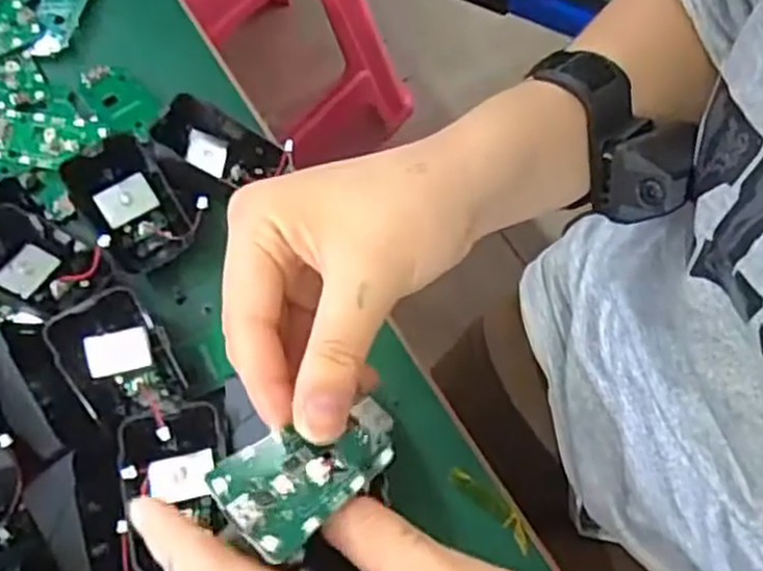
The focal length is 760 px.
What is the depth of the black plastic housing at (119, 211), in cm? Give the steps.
Opposite edges: (89, 151), (175, 259)
Physical span ≈ 7.1 cm
Span in pixels = sqrt((175 - 89)^2 + (259 - 151)^2) = 138 px
Depth = focal length * physical span / span in pixels = 760 * 7.1 / 138 = 39.1 cm
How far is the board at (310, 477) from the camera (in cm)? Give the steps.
Opposite edges: (222, 533), (392, 437)
Physical span ≈ 5.9 cm
Span in pixels = sqrt((392 - 222)^2 + (533 - 437)^2) = 195 px
Depth = focal length * physical span / span in pixels = 760 * 5.9 / 195 = 23.0 cm
